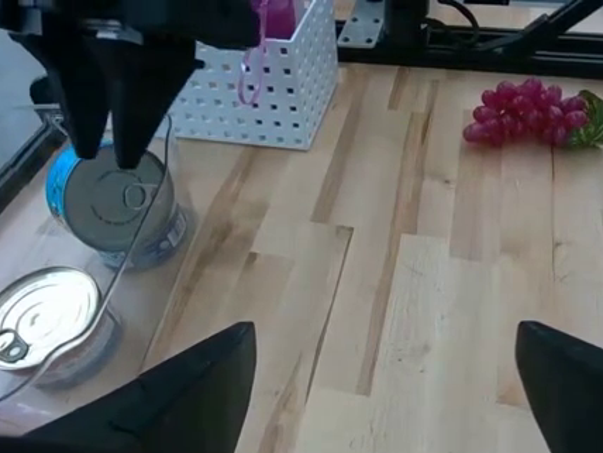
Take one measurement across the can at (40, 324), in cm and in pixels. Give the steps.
Physical size: about 9.3 cm
Edges: (14, 281), (77, 383)
Apparent size = sqrt((77 - 14)^2 + (383 - 281)^2) = 120 px
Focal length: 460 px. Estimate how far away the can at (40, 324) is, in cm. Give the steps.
Depth = focal length * physical size / apparent size = 460 * 9.3 / 120 = 35.6 cm
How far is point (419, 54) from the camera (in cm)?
57.4
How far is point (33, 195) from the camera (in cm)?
47.3
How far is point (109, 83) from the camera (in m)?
0.25
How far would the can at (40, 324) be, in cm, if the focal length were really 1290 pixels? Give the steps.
Depth = focal length * physical size / apparent size = 1290 * 9.3 / 120 = 100.0 cm
